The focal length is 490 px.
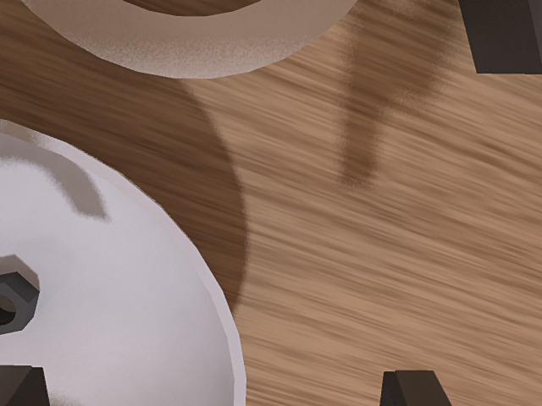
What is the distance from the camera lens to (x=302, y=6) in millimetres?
116

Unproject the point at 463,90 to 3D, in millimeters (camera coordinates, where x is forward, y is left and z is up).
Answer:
(147, -58, 34)

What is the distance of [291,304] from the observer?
163 millimetres

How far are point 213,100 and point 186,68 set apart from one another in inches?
1.03

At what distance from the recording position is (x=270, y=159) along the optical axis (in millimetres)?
150

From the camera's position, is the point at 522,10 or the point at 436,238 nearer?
the point at 522,10

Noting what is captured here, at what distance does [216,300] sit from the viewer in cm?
11.8

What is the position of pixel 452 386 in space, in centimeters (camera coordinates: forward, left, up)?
(17.5, -6.5, -6.5)

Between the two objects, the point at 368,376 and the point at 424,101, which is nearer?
the point at 424,101

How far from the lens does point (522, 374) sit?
0.175m

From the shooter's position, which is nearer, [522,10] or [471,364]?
[522,10]

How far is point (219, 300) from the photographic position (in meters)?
0.118

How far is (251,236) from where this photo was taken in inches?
6.15

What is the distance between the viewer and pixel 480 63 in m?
0.141

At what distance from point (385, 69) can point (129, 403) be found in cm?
13.4

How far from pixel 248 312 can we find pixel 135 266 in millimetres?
40
